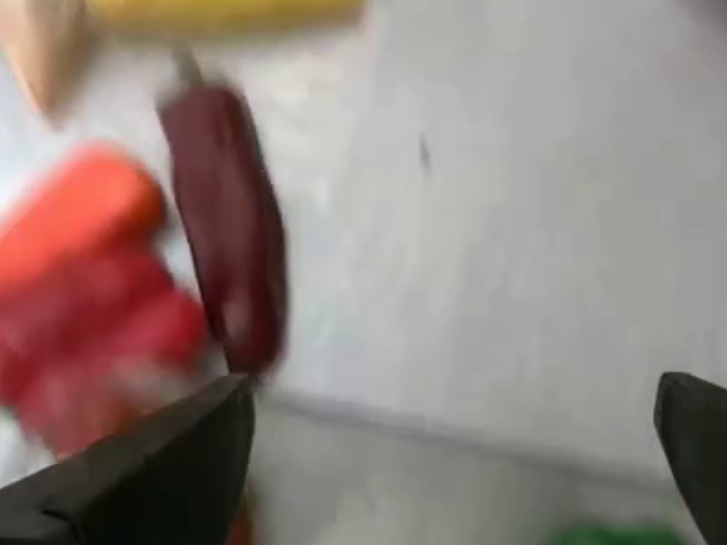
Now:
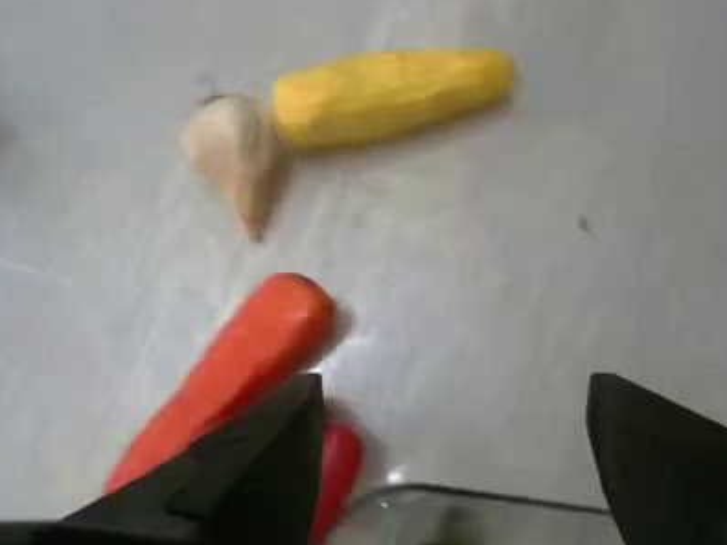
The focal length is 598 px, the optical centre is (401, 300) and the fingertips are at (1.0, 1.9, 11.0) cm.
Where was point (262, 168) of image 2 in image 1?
[58, 33]
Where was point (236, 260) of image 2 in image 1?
[22, 137]
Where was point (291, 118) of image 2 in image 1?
out of view
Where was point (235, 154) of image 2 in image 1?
[21, 5]
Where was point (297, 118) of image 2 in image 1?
out of view
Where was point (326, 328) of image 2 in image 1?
[151, 214]
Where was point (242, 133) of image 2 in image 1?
out of view
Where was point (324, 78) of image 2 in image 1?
out of view
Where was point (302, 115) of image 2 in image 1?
out of view
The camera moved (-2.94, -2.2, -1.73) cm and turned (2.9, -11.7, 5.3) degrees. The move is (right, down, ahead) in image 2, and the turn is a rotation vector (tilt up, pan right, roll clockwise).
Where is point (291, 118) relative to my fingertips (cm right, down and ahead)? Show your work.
Match in image 1: out of view, so can't triangulate
Estimated depth ≈ 28.2 cm
Right of the camera = (x - centre x) × depth / focal length = (291 - 401) × 28.2 / 598 = -5.2 cm
Down from the camera = (y - centre y) × depth / focal length = (118 - 300) × 28.2 / 598 = -8.6 cm
Offset = (right, down, depth) - fingertips = (-5.2, -8.6, 28.2) - (1.0, 1.9, 11.0) = (-6.2, -10.5, 17.2) cm
Between the fingers? no
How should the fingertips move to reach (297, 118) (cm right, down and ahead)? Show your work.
Match in image 1: out of view, so can't triangulate
Estimated depth ≈ 28.2 cm
Right of the camera = (x - centre x) × depth / focal length = (297 - 401) × 28.2 / 598 = -4.9 cm
Down from the camera = (y - centre y) × depth / focal length = (118 - 300) × 28.2 / 598 = -8.6 cm
Offset = (right, down, depth) - fingertips = (-4.9, -8.6, 28.2) - (1.0, 1.9, 11.0) = (-5.9, -10.5, 17.2) cm
Between the fingers? no
